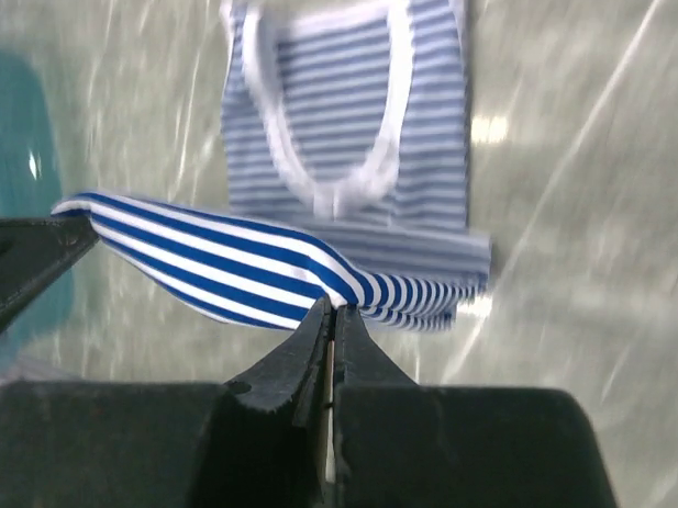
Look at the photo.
Of the spot at (x=492, y=123) and the spot at (x=58, y=105), the one sitting further away is the spot at (x=58, y=105).
From the camera's viewpoint, the farther of the spot at (x=119, y=361) and the spot at (x=1, y=252) is the spot at (x=119, y=361).
In this image, the depth of the spot at (x=568, y=36) is roughly twenty-two centimetres.
The distance between the lens and the spot at (x=668, y=481) is twenty-three centimetres.
Relative to the camera, the spot at (x=496, y=324) sits at a depth of twenty-six centimetres.
Straight-line distance, the spot at (x=119, y=361) to the spot at (x=492, y=123): forty-four centimetres.
